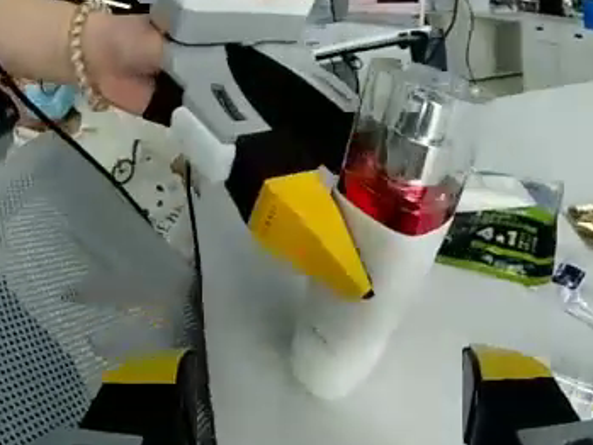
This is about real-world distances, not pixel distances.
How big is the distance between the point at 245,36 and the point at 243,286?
0.193 m

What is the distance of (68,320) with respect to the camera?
187 mm

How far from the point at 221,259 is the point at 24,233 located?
0.586 ft

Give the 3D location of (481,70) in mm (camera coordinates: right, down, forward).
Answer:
(1841, -1513, 3027)

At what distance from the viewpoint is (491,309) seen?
211 millimetres

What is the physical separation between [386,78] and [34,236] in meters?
0.222

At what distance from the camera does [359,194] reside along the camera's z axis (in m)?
0.114

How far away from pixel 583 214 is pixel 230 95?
317mm

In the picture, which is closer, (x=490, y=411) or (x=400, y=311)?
(x=490, y=411)

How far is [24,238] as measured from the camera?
0.589 feet

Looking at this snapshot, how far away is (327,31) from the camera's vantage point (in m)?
0.660

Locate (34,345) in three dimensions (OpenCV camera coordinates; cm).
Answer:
(-15.1, 7.3, 15.7)

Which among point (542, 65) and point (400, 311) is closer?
point (400, 311)

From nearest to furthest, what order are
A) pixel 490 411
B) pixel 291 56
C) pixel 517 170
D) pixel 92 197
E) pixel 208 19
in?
pixel 490 411 < pixel 208 19 < pixel 291 56 < pixel 92 197 < pixel 517 170

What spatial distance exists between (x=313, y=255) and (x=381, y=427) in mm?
116

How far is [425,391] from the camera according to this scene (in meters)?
0.177

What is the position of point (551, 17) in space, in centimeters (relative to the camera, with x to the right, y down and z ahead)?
(223.1, -179.2, 220.1)

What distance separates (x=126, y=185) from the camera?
63.2cm

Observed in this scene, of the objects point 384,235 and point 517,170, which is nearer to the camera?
point 384,235

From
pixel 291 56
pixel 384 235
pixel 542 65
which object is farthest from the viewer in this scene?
pixel 542 65

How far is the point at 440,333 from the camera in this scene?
0.682 ft

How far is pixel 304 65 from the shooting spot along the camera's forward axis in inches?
7.04

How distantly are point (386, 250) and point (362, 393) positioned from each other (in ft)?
0.375
